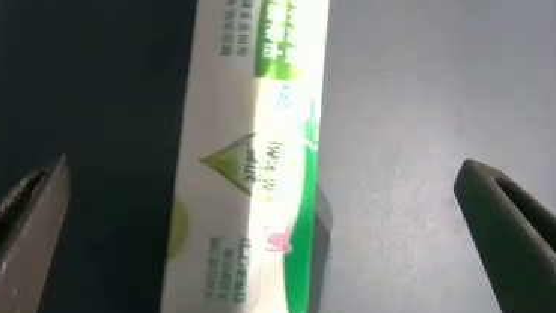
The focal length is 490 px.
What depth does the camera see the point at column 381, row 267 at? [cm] 17.5 centimetres
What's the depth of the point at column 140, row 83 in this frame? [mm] 168 millimetres
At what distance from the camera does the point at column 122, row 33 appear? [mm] 170 millimetres
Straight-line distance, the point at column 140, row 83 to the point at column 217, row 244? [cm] 7.6 centimetres
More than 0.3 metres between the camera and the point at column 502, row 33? No
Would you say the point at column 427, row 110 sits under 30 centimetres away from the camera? Yes
